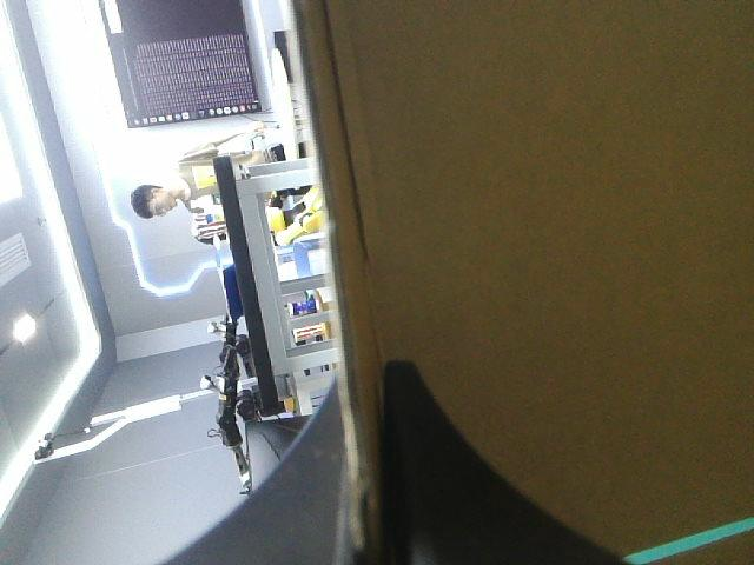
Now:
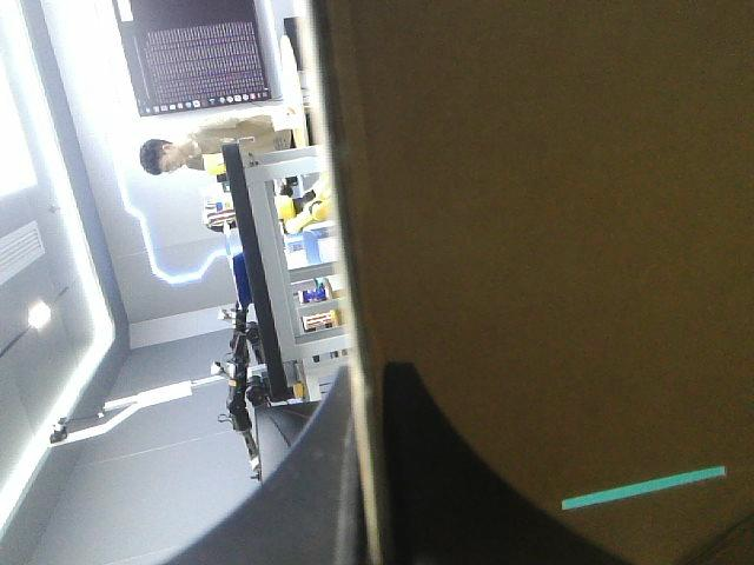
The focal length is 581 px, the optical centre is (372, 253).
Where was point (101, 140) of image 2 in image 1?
[89, 152]
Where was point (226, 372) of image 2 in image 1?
[216, 386]
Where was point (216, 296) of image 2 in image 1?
[205, 308]
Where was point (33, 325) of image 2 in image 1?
[18, 338]
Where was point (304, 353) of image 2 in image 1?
[295, 367]
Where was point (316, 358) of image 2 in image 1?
[307, 372]
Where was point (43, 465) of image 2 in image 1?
[26, 483]
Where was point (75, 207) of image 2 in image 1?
[63, 219]
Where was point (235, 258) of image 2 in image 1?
[225, 270]
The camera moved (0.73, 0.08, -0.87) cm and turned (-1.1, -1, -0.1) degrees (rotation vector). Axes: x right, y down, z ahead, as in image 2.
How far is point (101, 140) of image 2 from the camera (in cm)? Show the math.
Match in image 1: (89, 152)
Lens distortion: small
Without the rotation = (89, 152) rotated by (1.1, 1, 0.1) degrees = (101, 141)
Shift in y = 141 - 140 = 1 px, too small to triangulate
Depth by eye: about 469.5 cm
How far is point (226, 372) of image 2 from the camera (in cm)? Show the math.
Match in image 1: (216, 386)
Lens distortion: small
Without the rotation = (216, 386) rotated by (1.1, 1, 0.1) degrees = (227, 373)
Shift in x = 227 - 226 = 1 px, too small to triangulate
Depth by eye: about 189.9 cm
